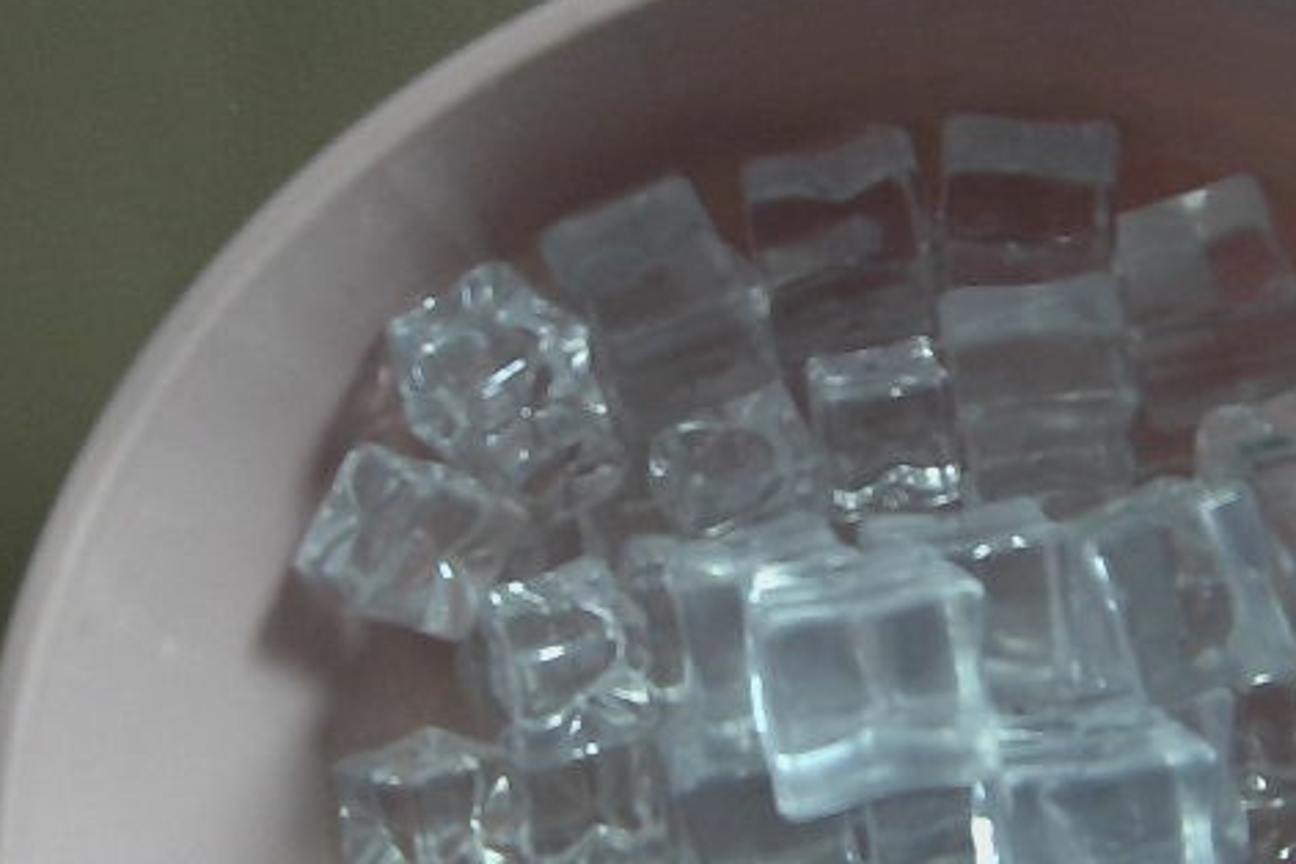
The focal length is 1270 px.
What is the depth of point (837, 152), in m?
0.164
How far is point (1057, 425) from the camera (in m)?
0.162
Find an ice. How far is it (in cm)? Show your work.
Position in the image: (408, 537)
Endpoints: (325, 500), (490, 583)
Span in the image = sqrt((490 - 325)^2 + (583 - 500)^2) = 185 px
Actual span: about 2.3 cm
Distance from the camera = focal length * actual span / span in the image = 1270 * 2.3 / 185 = 15.8 cm
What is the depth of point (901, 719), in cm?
15.0
